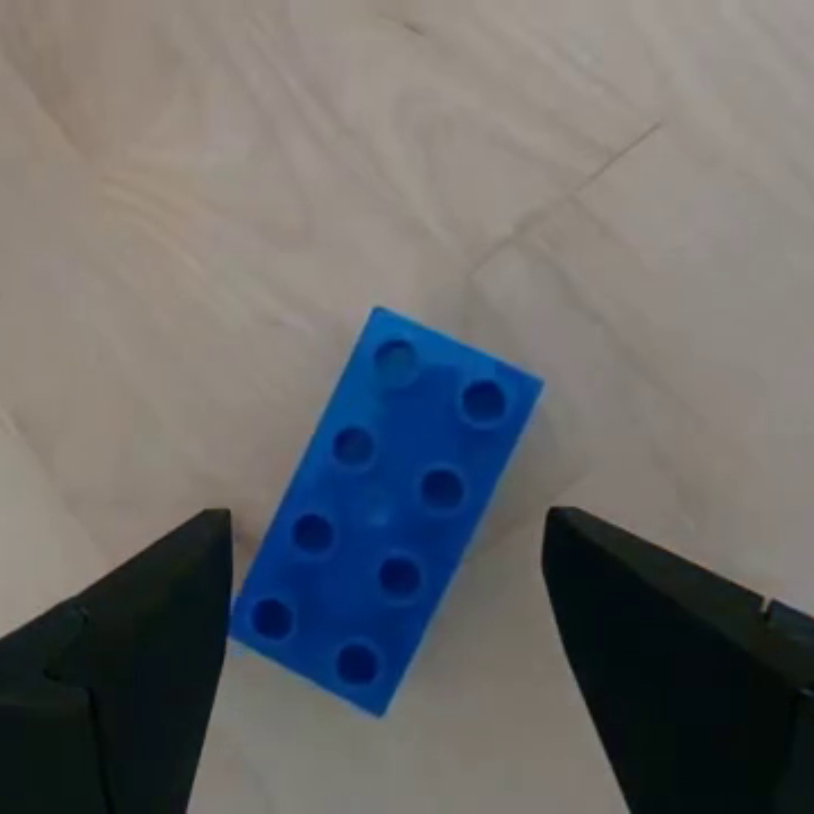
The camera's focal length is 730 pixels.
1. the blue studded plastic brick @ (433, 403), width
Reply in plain English.
Measured across, the blue studded plastic brick @ (433, 403) comes to 1.3in.
2. How far into the scene is the blue studded plastic brick @ (433, 403), counting from the camera? Reply in plain English.
The camera is separated from the blue studded plastic brick @ (433, 403) by 4.9in.
3. how long is the thing, the blue studded plastic brick @ (433, 403)
Reply in plain English.
Based on the photo, the length of the blue studded plastic brick @ (433, 403) is estimated at 2.4in.
